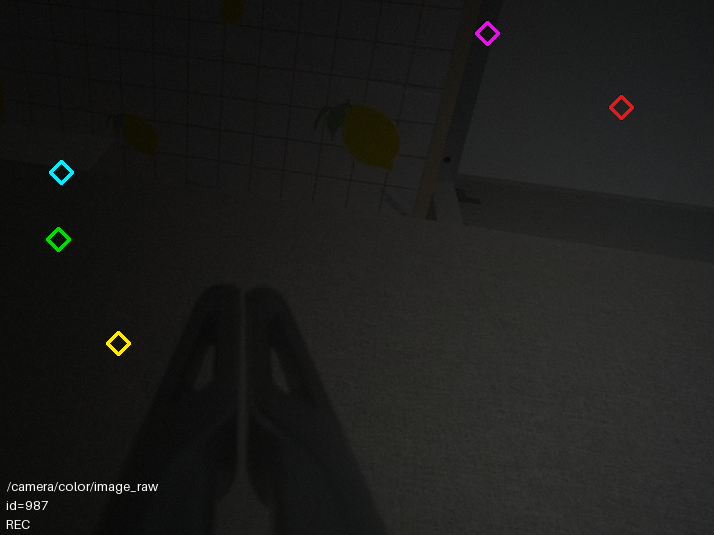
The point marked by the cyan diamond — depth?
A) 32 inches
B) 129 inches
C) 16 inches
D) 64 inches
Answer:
C
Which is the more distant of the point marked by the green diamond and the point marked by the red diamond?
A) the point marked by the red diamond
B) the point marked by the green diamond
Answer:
A
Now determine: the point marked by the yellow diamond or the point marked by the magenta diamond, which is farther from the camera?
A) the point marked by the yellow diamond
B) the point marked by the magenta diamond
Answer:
B
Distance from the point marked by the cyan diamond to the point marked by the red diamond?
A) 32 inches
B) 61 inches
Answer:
A
